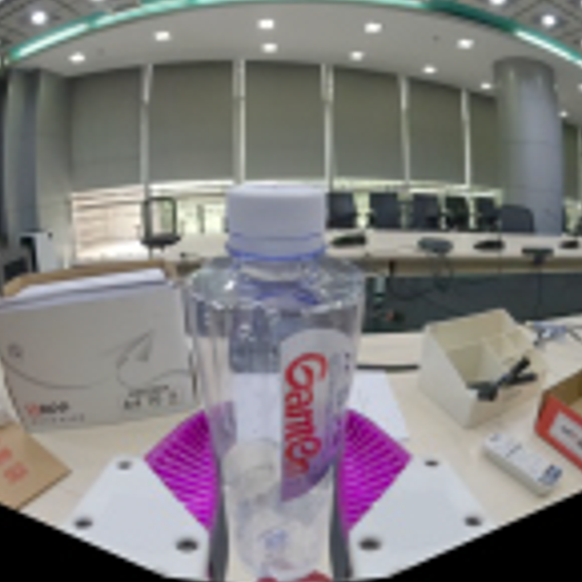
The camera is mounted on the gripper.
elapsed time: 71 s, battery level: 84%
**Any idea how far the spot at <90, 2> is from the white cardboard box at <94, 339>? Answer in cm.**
345

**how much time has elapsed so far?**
71 s have elapsed.

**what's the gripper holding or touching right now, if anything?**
it looks like it's got a clear plastic bottle between its purple fingers.

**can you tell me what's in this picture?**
a clear bottle with a white cap is up close between purple gripper fingers, with boxes on a table and a meeting room with office chairs and window blinds behind it.

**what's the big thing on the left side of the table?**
it's a white cardboard box with papers sticking up out of the top.

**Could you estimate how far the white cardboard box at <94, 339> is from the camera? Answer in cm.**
44

